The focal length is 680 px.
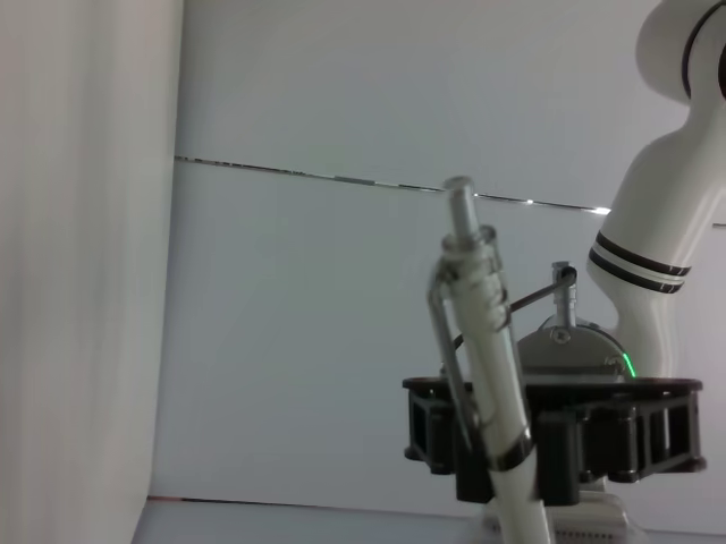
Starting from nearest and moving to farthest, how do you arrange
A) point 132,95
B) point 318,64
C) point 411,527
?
point 132,95
point 318,64
point 411,527

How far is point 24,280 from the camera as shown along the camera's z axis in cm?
32.7

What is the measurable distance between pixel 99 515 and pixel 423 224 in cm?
41.4

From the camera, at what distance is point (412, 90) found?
2.305 feet

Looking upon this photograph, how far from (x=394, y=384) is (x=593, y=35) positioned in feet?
1.41

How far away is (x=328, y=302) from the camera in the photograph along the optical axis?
2.498 ft

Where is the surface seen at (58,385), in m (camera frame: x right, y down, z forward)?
(-0.180, 0.065, 0.399)

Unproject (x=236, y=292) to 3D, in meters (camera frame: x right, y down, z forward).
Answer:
(-0.147, 0.021, 0.756)

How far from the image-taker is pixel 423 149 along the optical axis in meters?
0.72

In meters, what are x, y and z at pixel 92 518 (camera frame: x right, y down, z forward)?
(-0.211, 0.186, 0.528)

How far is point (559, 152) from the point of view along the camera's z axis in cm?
73.0

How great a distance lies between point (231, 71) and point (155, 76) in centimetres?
13.6

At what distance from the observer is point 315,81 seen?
696 mm

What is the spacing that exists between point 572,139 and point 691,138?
14.18 inches

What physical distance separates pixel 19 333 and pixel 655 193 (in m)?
0.34

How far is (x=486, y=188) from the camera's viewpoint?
73.6cm

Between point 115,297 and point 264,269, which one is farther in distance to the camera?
point 264,269

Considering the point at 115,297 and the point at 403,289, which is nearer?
the point at 115,297

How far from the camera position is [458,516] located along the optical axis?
0.84m

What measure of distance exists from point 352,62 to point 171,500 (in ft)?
1.76

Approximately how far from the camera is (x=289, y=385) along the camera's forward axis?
786 mm

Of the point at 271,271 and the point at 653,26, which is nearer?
the point at 653,26

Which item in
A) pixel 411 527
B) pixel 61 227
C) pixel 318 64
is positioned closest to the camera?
pixel 61 227
